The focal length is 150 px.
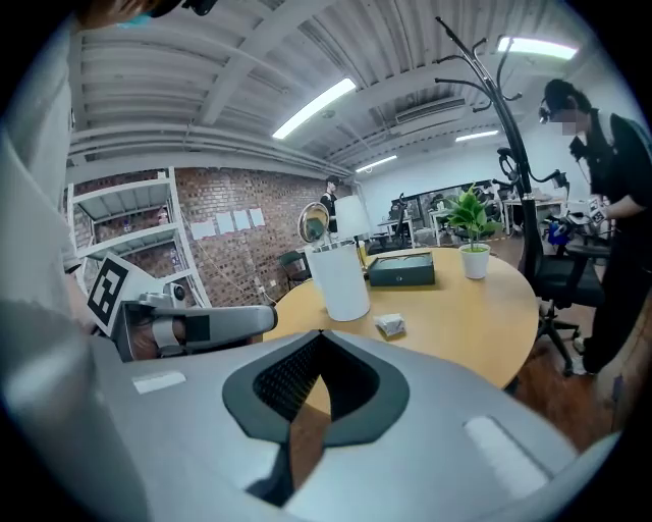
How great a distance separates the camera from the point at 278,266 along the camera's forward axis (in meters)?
2.675

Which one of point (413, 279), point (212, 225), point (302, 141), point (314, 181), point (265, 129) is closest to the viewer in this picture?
point (413, 279)

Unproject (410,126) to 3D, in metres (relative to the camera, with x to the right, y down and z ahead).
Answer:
(1.755, -2.625, 2.356)

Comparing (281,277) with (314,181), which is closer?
(281,277)

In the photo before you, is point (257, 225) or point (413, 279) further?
point (257, 225)

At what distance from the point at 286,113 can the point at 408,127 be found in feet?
7.839

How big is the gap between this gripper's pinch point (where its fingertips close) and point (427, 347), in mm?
303

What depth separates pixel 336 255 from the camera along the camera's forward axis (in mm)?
406

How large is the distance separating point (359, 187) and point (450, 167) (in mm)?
3005

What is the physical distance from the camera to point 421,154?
3.755 meters

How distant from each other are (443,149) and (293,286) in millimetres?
5517

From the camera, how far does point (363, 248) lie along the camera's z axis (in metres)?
0.897

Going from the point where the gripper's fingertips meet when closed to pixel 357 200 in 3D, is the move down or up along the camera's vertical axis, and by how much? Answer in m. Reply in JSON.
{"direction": "up", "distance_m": 0.297}

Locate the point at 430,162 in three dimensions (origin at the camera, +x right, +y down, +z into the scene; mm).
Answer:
(3228, -2825, 3715)

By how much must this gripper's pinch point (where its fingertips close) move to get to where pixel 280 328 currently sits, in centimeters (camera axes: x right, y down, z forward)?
(-14.0, 19.5, 38.0)

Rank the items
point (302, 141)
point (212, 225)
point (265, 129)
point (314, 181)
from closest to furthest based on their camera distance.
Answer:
point (212, 225) < point (265, 129) < point (302, 141) < point (314, 181)

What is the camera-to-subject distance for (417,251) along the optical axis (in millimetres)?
886

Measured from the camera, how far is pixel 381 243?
2128mm

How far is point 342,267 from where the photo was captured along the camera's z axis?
413 millimetres

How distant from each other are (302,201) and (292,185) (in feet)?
1.356

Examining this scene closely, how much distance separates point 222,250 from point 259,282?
0.751m

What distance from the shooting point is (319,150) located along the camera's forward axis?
3.442 m

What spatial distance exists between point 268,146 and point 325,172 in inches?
85.62

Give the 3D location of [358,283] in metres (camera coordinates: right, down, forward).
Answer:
(0.098, 0.081, 0.433)

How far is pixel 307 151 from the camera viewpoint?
10.358ft

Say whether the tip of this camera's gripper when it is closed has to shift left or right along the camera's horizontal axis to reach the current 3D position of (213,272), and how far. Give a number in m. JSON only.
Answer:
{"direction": "left", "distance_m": 1.452}

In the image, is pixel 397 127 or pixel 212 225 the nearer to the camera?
pixel 212 225
